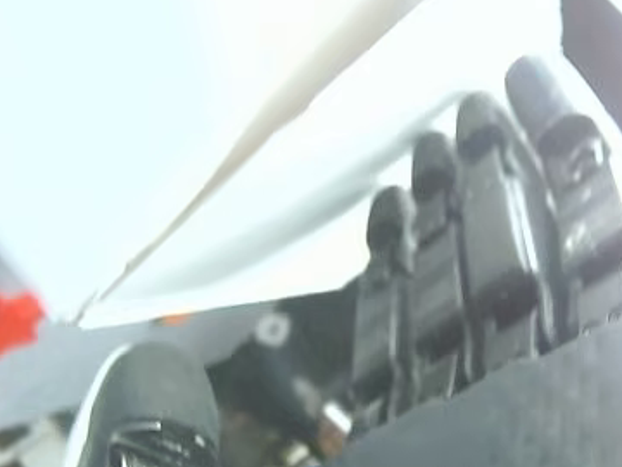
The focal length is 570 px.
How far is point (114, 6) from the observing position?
0.143 meters

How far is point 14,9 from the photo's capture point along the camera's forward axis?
15.3 cm

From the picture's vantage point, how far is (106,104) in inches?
5.62

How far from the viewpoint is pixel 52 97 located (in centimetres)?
14.8

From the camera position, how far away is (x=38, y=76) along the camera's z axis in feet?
0.491

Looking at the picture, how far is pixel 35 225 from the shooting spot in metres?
0.149
